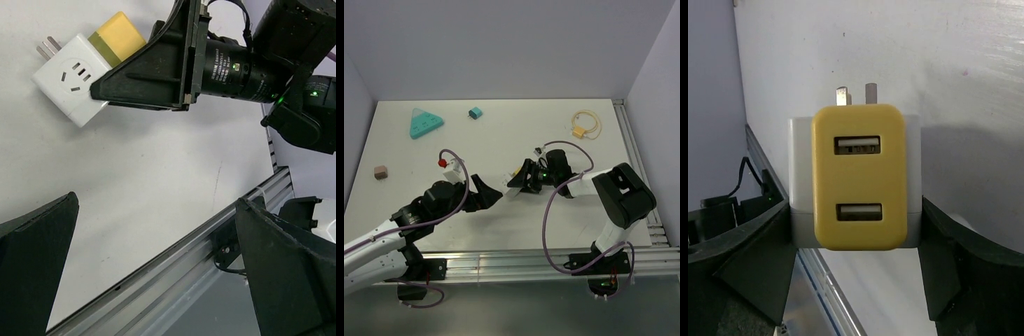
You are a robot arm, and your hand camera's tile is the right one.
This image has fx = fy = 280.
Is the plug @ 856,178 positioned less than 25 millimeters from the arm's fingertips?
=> Nope
